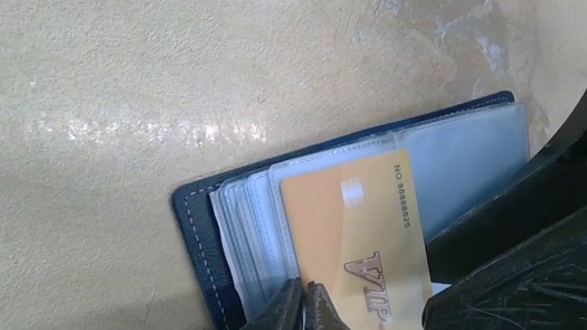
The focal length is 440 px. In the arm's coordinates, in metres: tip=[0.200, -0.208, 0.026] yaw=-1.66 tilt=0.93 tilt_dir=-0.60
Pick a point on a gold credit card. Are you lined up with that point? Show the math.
Gold credit card: pixel (353, 213)
Going straight down, the gripper lands at: (281, 283)
Gap right in the picture ≈ 0.021 m
Gap up in the picture ≈ 0.026 m
Picture right, in the arm's axes = (cos(yaw), sin(yaw)) = (cos(-1.66), sin(-1.66)) = (-0.089, -0.996)
Picture up, in the arm's axes = (-sin(yaw), cos(yaw)) = (0.996, -0.089)
Move = gap right × picture right + gap up × picture up = 0.021 × (-0.089, -0.996) + 0.026 × (0.996, -0.089) = (0.024, -0.023) m
Target = tip + move = (0.200, -0.208) + (0.024, -0.023) = (0.224, -0.231) m
Length of the move = √(0.024² + (-0.023)²) = 0.033 m
Lined up (within 0.02 m)? 0.033 ≥ 0.02, so no
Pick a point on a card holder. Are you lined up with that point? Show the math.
Card holder: pixel (199, 222)
Going straight down, the gripper lands at: (281, 283)
Gap right in the picture ≈ -0.032 m
Gap up in the picture ≈ 0.023 m
Picture right, in the arm's axes = (cos(yaw), sin(yaw)) = (cos(-1.66), sin(-1.66)) = (-0.089, -0.996)
Picture up, in the arm's axes = (-sin(yaw), cos(yaw)) = (0.996, -0.089)
Move = gap right × picture right + gap up × picture up = -0.032 × (-0.089, -0.996) + 0.023 × (0.996, -0.089) = (0.026, 0.030) m
Target = tip + move = (0.200, -0.208) + (0.026, 0.030) = (0.226, -0.178) m
Length of the move = √(0.026² + 0.030²) = 0.040 m
Lined up (within 0.02 m)? 0.040 ≥ 0.02, so no
